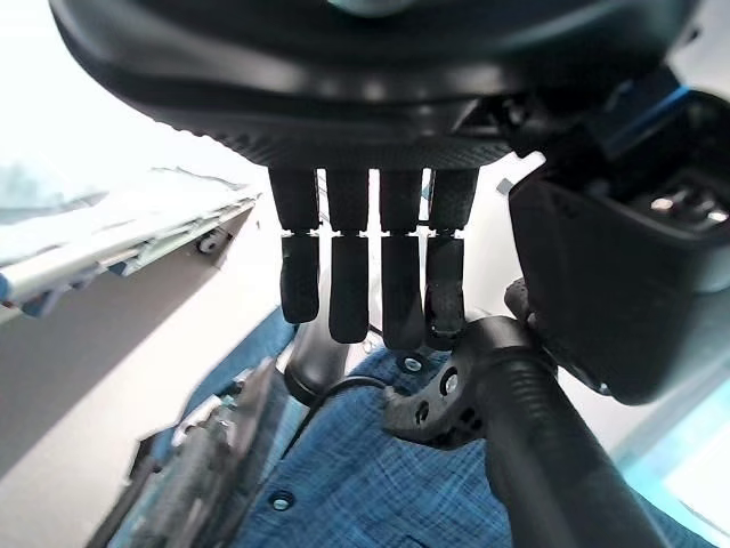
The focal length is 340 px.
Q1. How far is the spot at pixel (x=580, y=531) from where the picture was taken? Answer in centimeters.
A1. 4.9 centimeters

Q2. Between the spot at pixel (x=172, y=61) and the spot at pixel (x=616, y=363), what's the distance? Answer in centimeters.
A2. 8.7 centimeters

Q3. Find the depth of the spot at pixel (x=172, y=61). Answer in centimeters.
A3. 4.8 centimeters

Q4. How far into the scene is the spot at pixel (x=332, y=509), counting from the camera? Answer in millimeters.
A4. 173 millimeters

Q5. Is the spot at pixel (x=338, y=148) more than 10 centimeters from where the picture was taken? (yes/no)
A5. no

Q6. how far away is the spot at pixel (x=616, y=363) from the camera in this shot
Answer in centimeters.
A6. 6.4 centimeters

